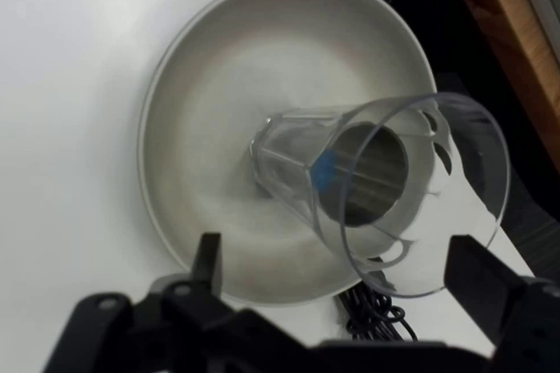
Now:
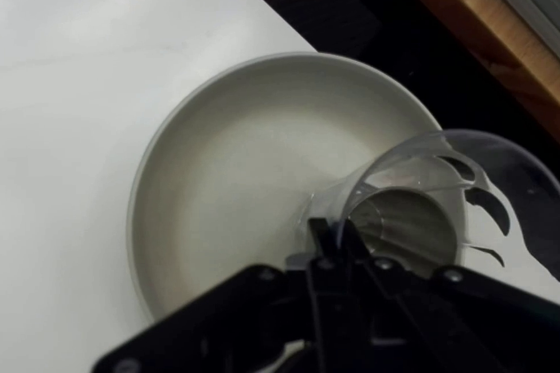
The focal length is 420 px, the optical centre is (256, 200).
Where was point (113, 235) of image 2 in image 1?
[109, 145]
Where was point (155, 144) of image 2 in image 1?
[169, 57]
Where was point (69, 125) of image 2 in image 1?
[62, 22]
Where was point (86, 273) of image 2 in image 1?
[82, 182]
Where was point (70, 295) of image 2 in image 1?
[65, 202]
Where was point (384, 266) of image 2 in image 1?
on the gripper
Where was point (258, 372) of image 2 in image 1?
on the gripper
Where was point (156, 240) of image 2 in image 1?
[159, 155]
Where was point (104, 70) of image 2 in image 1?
out of view
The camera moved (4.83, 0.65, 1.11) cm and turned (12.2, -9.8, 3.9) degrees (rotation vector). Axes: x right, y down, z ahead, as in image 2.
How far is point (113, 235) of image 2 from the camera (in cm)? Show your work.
In image 1: (109, 145)
Lens distortion: small
With the camera's turn undone = (109, 145) rotated by (-12.2, 9.8, -3.9) degrees = (186, 243)
Parallax in x = 186 - 113 = 73 px
Pixels from centre = 186 - 256 = -70 px
Depth = (focal length · move right - pixels from centre · move ahead) / parallax = (420 · 4.83 - (-70) · 1.11) / 73 = (2028.6 - (-77.7)) / 73 = 2106.3 / 73 = 28.9 cm
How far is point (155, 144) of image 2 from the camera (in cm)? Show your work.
In image 1: (169, 57)
Lens distortion: small
With the camera's turn undone = (169, 57) rotated by (-12.2, 9.8, -3.9) degrees = (239, 157)
Parallax in x = 239 - 155 = 84 px
Pixels from centre = 239 - 256 = -17 px
Depth = (focal length · move right - pixels from centre · move ahead) / parallax = (420 · 4.83 - (-17) · 1.11) / 84 = (2028.6 - (-18.87)) / 84 = 2047.47 / 84 = 24.4 cm
